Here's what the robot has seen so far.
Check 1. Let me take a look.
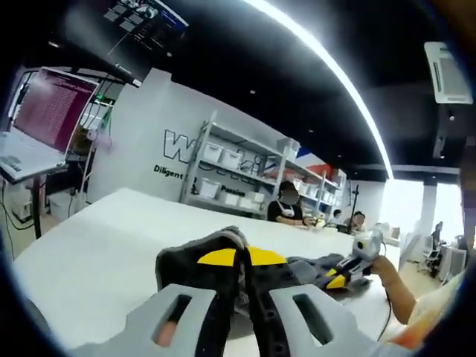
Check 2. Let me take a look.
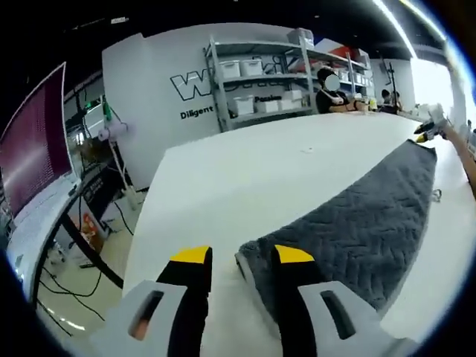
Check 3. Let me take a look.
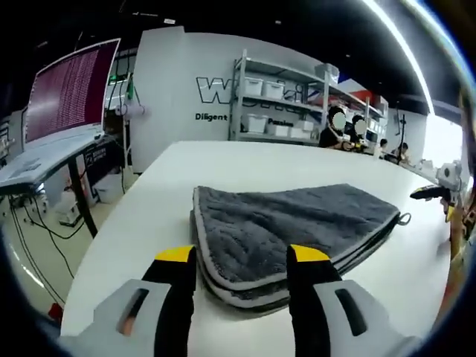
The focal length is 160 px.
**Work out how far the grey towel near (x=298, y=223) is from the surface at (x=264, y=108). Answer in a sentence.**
The distance separating the grey towel near (x=298, y=223) and the surface at (x=264, y=108) is roughly 2.8 m.

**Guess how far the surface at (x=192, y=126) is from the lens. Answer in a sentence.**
In this image, the depth of the surface at (x=192, y=126) is roughly 2.5 m.

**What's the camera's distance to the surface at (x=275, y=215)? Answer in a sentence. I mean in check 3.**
The depth of the surface at (x=275, y=215) is 0.2 m.

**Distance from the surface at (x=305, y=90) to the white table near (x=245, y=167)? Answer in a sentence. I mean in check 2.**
A straight line from the white table near (x=245, y=167) to the surface at (x=305, y=90) would be 3.2 m long.

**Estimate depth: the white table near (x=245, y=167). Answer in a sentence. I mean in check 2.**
The white table near (x=245, y=167) appears at a camera distance of 0.4 m.

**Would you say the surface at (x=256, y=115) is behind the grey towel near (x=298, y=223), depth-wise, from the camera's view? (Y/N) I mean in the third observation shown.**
Y.

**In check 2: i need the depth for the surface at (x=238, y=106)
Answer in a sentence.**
The surface at (x=238, y=106) has a depth from the camera of 2.1 m.

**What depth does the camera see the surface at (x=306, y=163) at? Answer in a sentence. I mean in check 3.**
Relative to the camera, the surface at (x=306, y=163) sits at a depth of 0.6 m.

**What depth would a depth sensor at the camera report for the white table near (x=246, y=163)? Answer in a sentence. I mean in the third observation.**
The scene depth at the white table near (x=246, y=163) is 0.6 m.

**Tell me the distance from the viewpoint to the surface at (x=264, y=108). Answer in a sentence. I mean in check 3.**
The scene depth at the surface at (x=264, y=108) is 2.7 m.

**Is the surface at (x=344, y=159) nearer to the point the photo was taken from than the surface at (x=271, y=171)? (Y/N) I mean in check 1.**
N.

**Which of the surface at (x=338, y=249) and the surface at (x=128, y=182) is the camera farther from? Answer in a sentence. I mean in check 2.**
Seen from the camera, of the surface at (x=338, y=249) and the surface at (x=128, y=182) the further one is the surface at (x=128, y=182).

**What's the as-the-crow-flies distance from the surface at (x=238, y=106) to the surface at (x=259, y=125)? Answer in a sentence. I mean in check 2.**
distance from the surface at (x=238, y=106) to the surface at (x=259, y=125) is roughly 1.3 m

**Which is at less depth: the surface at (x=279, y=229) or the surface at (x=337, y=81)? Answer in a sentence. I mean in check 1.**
The surface at (x=279, y=229) and the surface at (x=337, y=81) differ in depth, and the closer of them is the surface at (x=279, y=229).

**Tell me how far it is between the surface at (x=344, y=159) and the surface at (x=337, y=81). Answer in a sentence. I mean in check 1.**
The surface at (x=337, y=81) lies at a distance from the surface at (x=344, y=159) of about 3.0 m.

